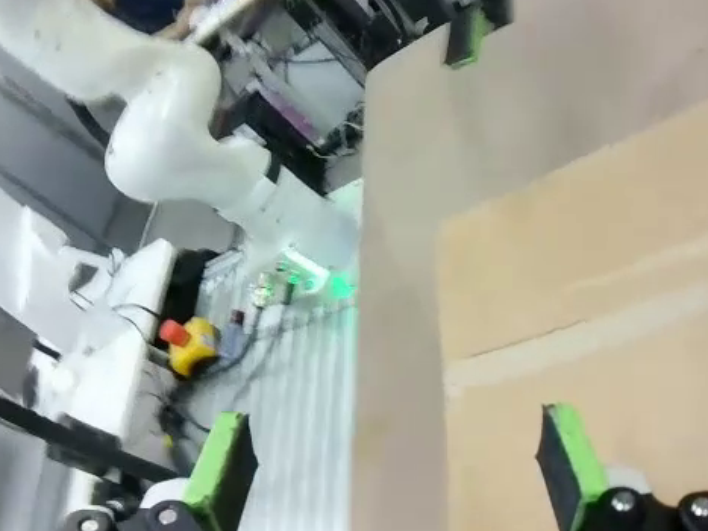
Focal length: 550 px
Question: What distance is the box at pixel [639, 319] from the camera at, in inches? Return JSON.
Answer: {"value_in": 10.9}

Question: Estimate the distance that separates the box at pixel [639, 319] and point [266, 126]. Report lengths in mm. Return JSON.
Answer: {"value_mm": 1844}

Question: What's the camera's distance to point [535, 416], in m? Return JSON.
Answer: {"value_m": 0.289}

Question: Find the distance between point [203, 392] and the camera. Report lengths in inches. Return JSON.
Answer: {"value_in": 34.7}

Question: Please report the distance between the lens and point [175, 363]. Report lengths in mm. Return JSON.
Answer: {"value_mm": 887}

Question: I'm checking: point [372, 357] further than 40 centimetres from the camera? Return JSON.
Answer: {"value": true}

